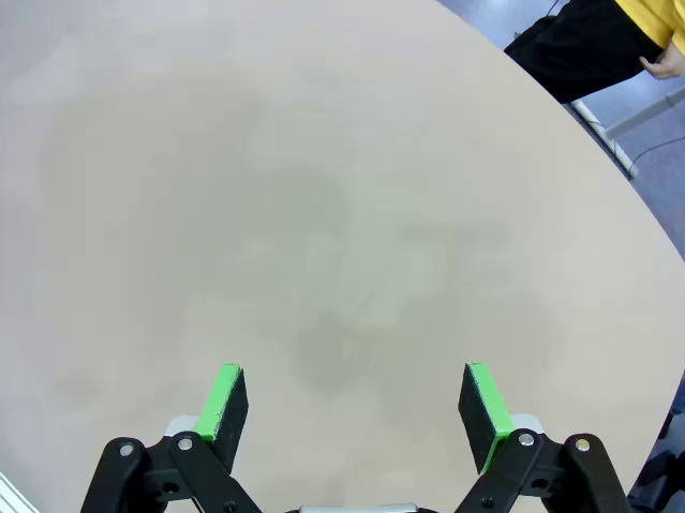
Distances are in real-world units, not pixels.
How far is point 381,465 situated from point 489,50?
370mm

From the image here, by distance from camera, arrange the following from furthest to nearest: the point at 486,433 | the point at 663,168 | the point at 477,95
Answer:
the point at 663,168, the point at 477,95, the point at 486,433

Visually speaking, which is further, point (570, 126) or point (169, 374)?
point (570, 126)

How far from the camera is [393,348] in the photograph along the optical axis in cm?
26.4

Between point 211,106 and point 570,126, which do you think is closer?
point 211,106

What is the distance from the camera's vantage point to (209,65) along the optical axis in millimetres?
270

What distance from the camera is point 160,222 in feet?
0.82

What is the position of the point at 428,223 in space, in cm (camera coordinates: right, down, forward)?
(6.3, -2.4, 28.0)

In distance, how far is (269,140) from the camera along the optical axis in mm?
269

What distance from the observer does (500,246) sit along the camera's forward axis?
0.946 feet

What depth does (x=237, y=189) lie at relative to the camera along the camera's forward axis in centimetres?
26.1

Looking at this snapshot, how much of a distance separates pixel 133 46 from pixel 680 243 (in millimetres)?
2084

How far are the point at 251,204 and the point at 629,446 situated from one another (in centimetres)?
43.1

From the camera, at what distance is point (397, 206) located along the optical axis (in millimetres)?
278

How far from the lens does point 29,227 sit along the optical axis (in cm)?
23.0

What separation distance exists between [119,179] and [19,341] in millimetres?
148

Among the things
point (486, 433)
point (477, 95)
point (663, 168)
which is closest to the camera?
point (486, 433)

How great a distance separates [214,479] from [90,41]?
0.36 metres

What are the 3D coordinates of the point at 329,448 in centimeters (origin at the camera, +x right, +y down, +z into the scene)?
(-0.9, 13.3, 24.7)

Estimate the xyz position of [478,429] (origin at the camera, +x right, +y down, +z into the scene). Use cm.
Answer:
(4.2, 5.4, 10.7)

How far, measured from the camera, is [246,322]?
0.820ft

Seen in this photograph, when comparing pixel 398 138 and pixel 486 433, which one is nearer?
pixel 486 433

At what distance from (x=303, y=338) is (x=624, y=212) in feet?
1.10
